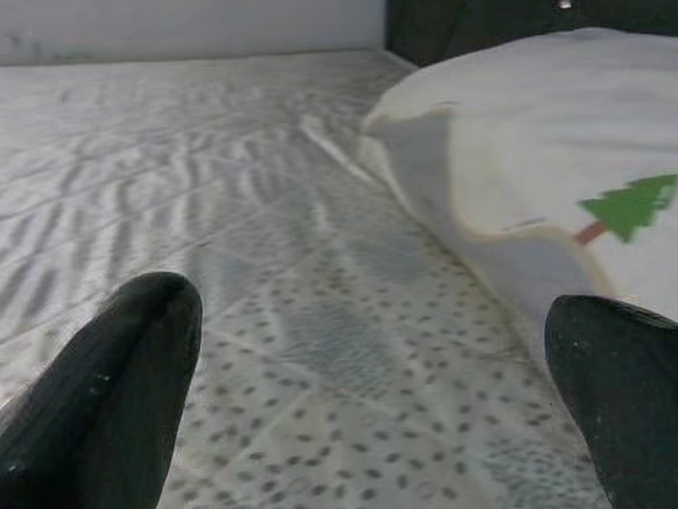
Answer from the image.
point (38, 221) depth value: 22.1 in
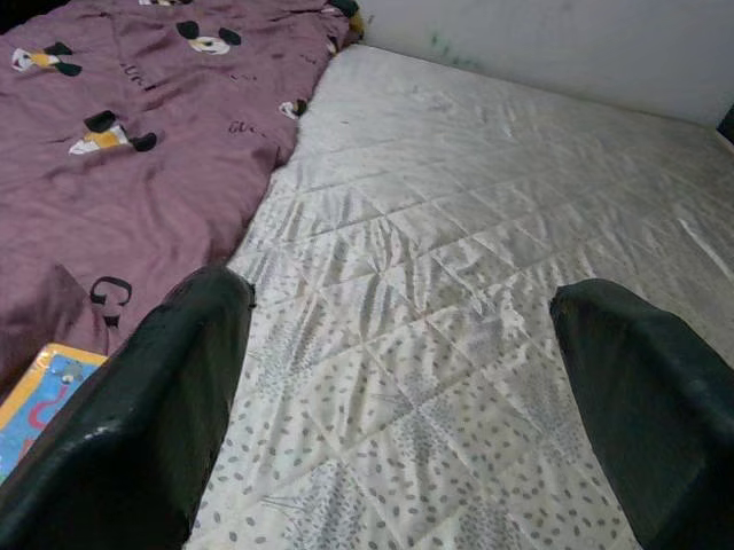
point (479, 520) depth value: 16.5 in
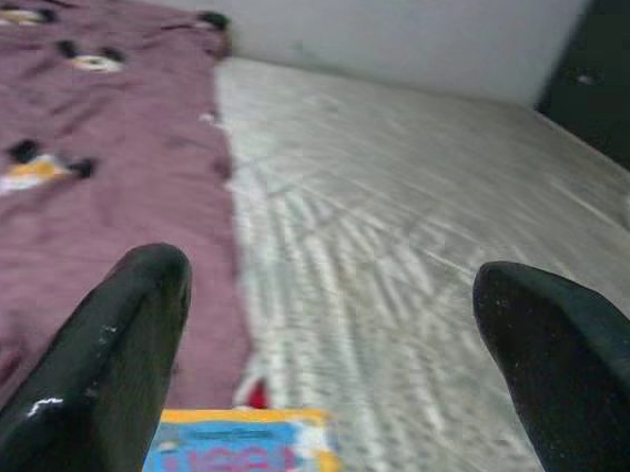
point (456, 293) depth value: 23.9 in
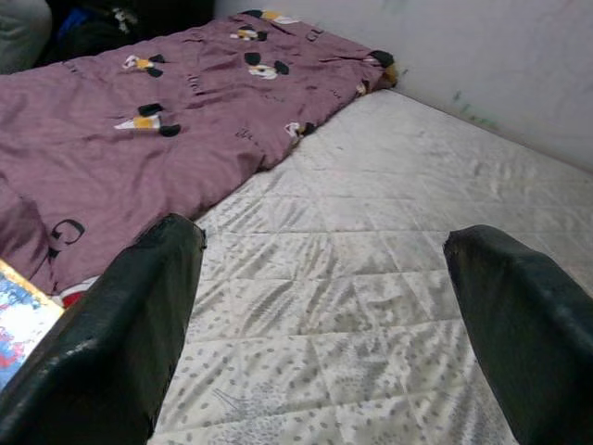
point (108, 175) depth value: 24.7 in
